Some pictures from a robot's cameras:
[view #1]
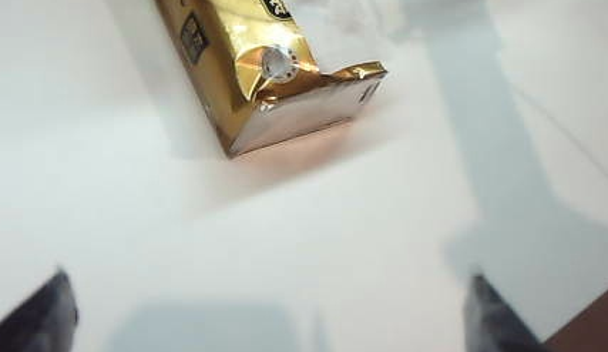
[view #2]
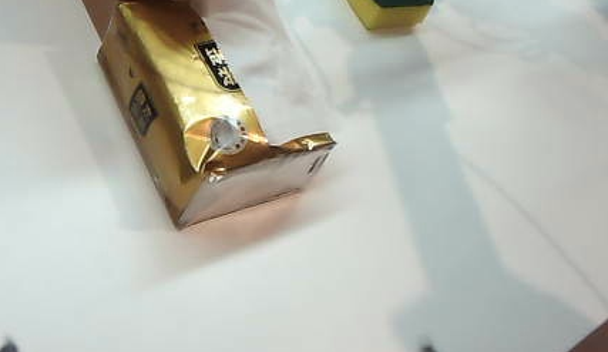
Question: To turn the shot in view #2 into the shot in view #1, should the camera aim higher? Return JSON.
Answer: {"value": "no"}

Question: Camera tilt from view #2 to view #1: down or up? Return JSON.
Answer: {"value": "down"}

